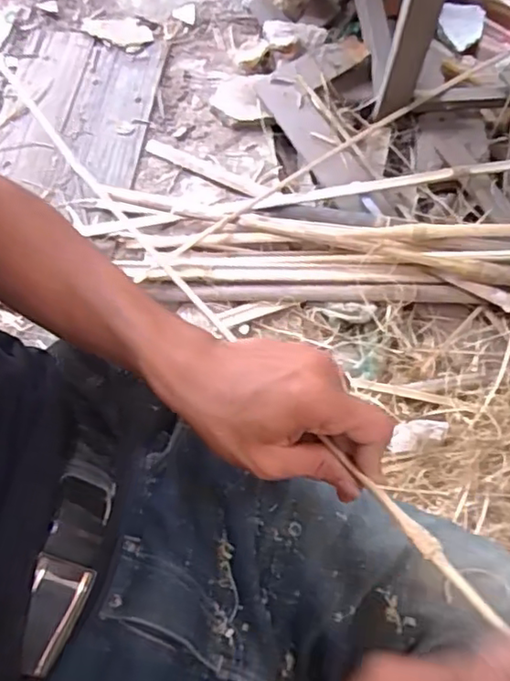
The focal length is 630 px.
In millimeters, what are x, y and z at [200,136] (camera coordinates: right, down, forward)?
(-92, -344, 1057)

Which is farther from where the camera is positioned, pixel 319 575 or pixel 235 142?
pixel 235 142

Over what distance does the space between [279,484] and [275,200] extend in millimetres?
597

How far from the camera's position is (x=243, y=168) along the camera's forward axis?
40.04 inches

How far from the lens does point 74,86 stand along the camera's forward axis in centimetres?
112.4

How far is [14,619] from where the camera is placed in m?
0.37

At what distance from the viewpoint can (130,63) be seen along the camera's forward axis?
112.0cm

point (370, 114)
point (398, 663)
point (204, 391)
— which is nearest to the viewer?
point (398, 663)

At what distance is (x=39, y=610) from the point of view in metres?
0.38

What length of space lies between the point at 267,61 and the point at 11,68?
1.529 feet

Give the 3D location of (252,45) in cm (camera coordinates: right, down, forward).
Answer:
(-0.4, -52.3, 111.0)

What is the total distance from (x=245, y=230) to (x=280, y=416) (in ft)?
2.07

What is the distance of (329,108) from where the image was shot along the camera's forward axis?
1.03 metres

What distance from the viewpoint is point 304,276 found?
0.92m

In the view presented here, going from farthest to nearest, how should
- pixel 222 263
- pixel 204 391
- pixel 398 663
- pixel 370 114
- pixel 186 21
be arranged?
pixel 186 21
pixel 370 114
pixel 222 263
pixel 204 391
pixel 398 663

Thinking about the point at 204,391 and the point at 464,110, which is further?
the point at 464,110

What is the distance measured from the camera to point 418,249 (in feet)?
2.98

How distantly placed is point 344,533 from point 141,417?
17.9 cm

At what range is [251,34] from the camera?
3.669ft

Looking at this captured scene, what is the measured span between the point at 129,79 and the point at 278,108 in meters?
0.28

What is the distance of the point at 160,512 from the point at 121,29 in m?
0.99

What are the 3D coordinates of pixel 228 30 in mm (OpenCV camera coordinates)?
(-47, -561, 1136)
